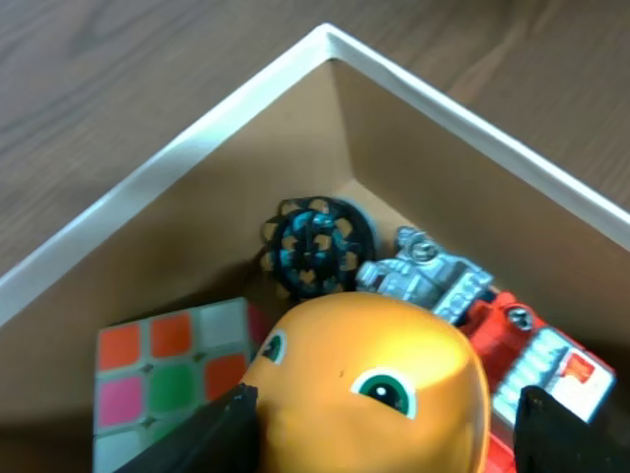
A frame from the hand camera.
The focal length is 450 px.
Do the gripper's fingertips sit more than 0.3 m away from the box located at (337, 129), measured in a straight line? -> No
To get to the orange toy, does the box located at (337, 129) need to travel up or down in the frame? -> down
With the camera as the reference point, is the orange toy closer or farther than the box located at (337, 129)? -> closer
